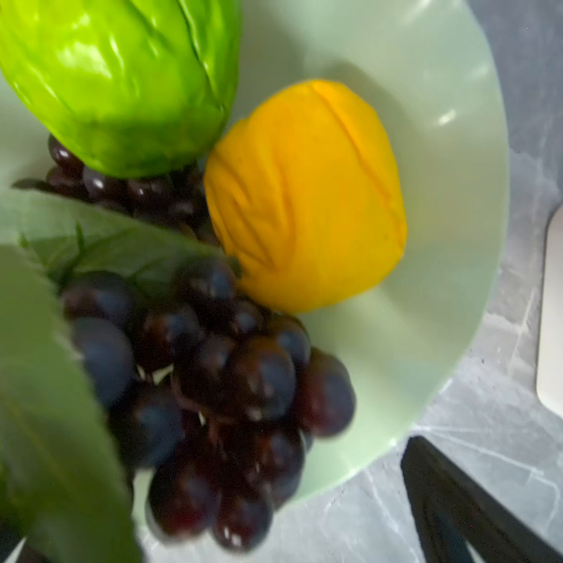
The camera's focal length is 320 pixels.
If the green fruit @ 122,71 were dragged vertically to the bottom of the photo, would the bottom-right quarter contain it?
no

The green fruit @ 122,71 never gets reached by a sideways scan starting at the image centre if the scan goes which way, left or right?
right

